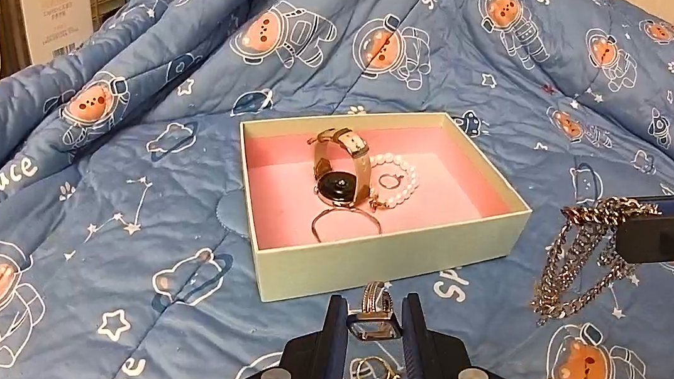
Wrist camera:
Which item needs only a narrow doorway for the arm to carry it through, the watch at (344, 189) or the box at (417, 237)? the watch
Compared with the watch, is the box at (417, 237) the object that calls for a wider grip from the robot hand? yes
